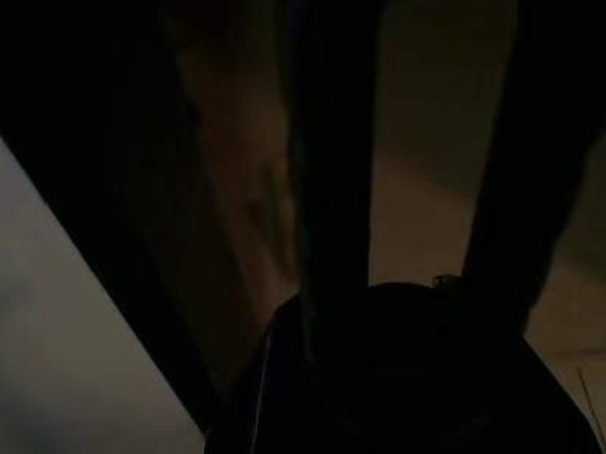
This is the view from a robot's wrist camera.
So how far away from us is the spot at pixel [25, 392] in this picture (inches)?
17.3
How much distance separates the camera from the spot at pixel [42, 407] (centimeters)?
46.3
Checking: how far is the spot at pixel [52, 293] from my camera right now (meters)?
0.340
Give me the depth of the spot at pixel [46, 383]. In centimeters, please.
43.1
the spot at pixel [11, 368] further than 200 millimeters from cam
yep
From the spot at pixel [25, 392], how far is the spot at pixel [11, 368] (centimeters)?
3.9
